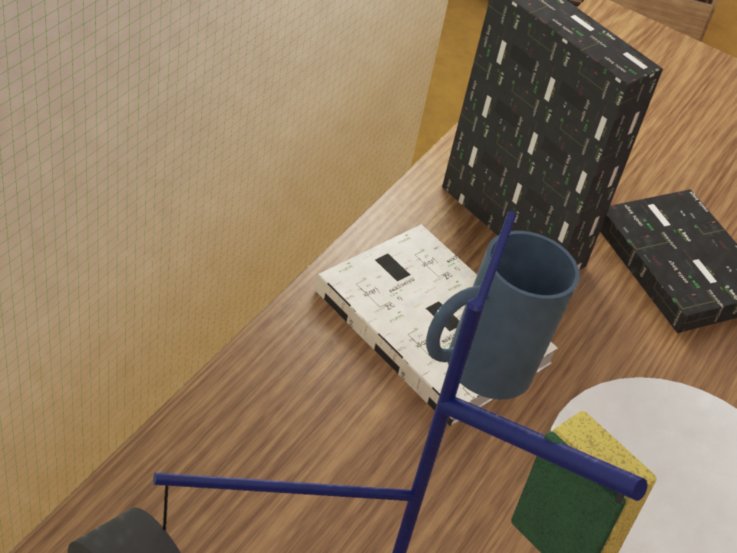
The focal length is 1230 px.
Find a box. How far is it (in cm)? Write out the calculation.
Position in the image: (677, 256)
Edge pixels: (639, 199), (730, 319)
Size in the image = sqrt((730 - 639)^2 + (319 - 199)^2) = 151 px
Real size ≈ 17.9 cm
Distance from the camera = focal length * real size / size in the image = 1230 * 17.9 / 151 = 145.8 cm
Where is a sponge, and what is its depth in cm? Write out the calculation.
Position in the image: (576, 500)
Edge pixels: (532, 466), (635, 520)
Size in the image = sqrt((635 - 532)^2 + (520 - 466)^2) = 116 px
Real size ≈ 6.8 cm
Distance from the camera = focal length * real size / size in the image = 1230 * 6.8 / 116 = 72.1 cm
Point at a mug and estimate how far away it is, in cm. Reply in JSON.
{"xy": [511, 315], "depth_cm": 82.7}
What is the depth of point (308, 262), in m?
1.985
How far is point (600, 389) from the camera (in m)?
1.230
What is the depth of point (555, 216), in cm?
130.5
